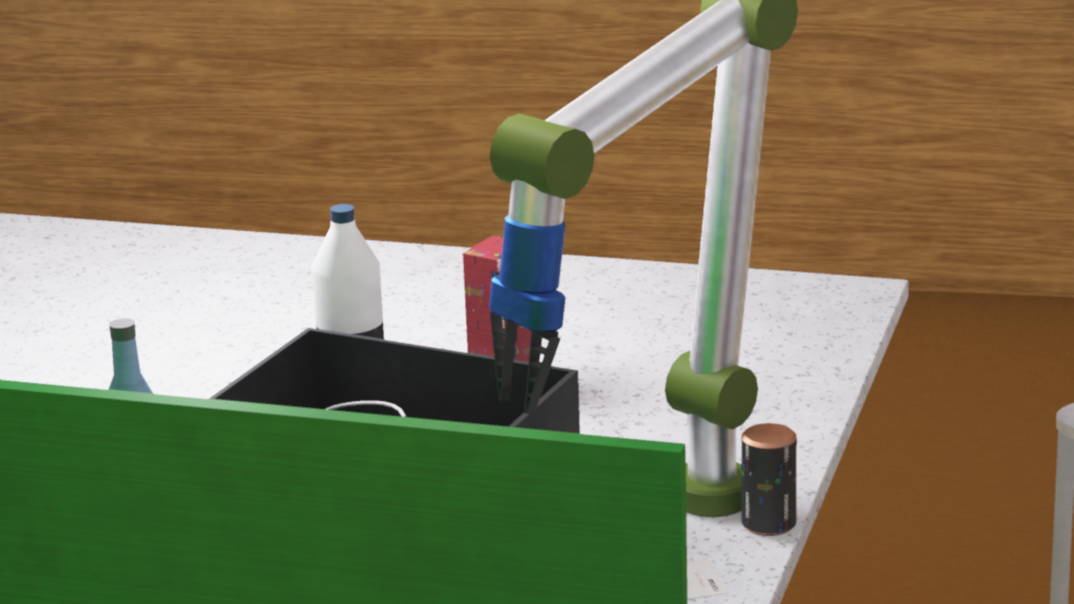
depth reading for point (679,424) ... 333 cm
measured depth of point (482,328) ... 338 cm
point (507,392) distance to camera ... 282 cm
